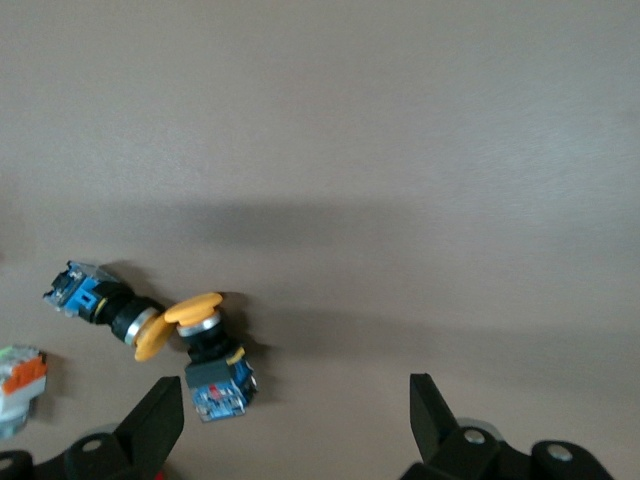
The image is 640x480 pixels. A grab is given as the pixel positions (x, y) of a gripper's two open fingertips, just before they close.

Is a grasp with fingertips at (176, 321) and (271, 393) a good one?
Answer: No

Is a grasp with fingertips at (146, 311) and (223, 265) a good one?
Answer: No

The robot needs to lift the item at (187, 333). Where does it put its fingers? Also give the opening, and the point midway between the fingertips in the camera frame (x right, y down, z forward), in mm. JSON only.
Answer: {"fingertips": [[186, 357], [259, 341]], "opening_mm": 58, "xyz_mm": [-70, 76, 271]}

